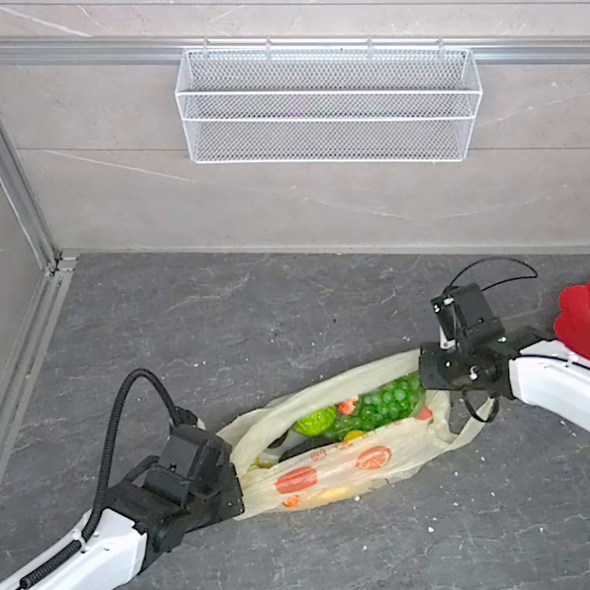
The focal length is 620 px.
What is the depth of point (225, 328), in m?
1.114
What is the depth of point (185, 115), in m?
0.895
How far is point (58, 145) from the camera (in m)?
1.082
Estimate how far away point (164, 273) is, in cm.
120.5
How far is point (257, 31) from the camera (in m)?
0.928
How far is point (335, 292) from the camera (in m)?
1.172
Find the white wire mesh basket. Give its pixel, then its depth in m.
(253, 113), 0.901 m
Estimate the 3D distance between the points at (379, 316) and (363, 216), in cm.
20.5
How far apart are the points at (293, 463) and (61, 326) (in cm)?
53.0
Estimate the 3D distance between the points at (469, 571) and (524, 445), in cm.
22.4
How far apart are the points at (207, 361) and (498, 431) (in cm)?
49.5
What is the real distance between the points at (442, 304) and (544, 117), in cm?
47.0
